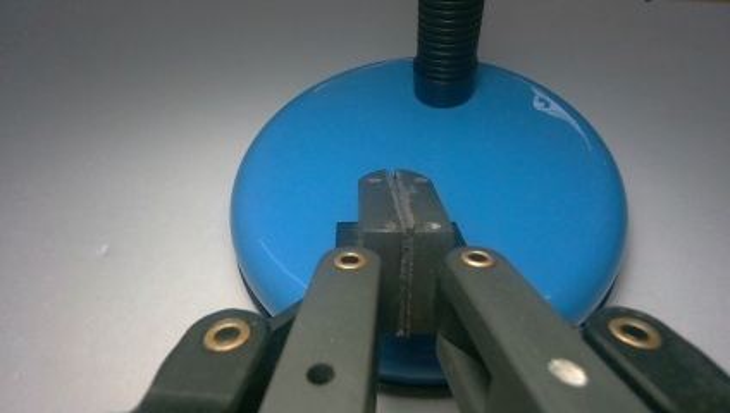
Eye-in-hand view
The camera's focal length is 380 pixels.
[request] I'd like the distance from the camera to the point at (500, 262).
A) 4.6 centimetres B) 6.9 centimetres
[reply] B
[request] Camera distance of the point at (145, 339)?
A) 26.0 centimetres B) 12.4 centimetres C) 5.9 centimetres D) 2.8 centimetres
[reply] B
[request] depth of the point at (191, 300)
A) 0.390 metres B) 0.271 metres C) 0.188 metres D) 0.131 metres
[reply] D
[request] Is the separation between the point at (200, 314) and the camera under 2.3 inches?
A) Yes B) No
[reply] B
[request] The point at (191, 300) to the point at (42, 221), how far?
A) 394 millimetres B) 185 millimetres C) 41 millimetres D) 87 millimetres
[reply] D
